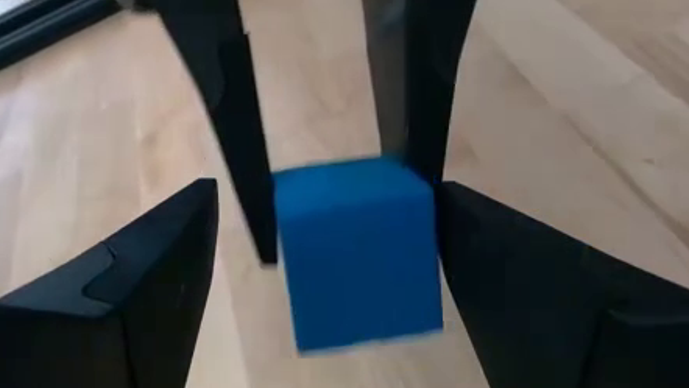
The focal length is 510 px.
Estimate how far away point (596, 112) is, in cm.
24.6
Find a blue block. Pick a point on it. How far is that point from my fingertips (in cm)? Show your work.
Where the fingertips would meet: at (331, 208), depth ≈ 11.0 cm
Blue block: at (354, 206), depth ≈ 9.7 cm
Forward = object depth − fingertip depth = 9.7 − 11.0 = -1.3 cm
Right of the fingertips ≈ 0.3 cm
Down from the fingertips ≈ -0.3 cm
Straight-line distance = √(forward² + right² + down²) = √((-1.3)² + 0.3² + (-0.3)²) = 1.4 cm
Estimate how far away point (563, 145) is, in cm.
24.1
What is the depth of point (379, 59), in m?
0.132
